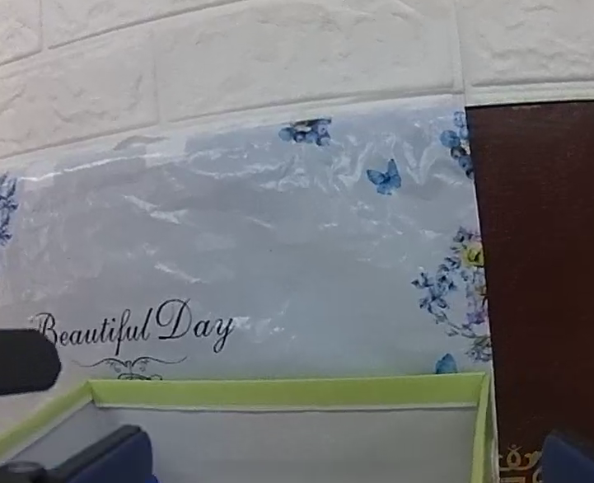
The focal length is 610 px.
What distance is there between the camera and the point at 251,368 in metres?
0.384

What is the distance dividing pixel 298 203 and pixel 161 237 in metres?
0.095

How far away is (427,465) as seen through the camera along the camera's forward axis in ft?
1.136

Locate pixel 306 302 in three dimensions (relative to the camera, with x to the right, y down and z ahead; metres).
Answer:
(0.006, 0.037, 0.370)

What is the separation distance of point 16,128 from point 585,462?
0.469 metres

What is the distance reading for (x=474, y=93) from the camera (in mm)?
354

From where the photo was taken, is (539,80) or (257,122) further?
(257,122)

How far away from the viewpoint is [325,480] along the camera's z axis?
370 millimetres

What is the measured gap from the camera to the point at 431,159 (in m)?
0.341

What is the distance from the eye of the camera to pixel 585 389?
328 mm

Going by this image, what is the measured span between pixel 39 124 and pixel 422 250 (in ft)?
1.006

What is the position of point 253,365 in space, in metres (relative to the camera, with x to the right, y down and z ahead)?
(-0.028, 0.078, 0.384)

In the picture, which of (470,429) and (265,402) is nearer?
(470,429)

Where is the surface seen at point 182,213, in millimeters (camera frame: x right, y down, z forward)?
(-73, -19, 388)

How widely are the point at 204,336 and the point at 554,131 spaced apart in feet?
0.820

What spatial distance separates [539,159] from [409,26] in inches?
4.54

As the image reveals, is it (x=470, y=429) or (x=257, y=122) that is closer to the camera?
(x=470, y=429)

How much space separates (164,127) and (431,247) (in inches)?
7.88

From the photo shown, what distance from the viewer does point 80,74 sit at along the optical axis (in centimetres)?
42.9

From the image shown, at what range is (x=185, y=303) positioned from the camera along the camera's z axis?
393 mm

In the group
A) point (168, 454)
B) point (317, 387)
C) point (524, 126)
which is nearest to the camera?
point (524, 126)

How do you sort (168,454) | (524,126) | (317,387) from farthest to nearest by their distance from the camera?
1. (168,454)
2. (317,387)
3. (524,126)

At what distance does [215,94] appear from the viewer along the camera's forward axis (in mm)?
401
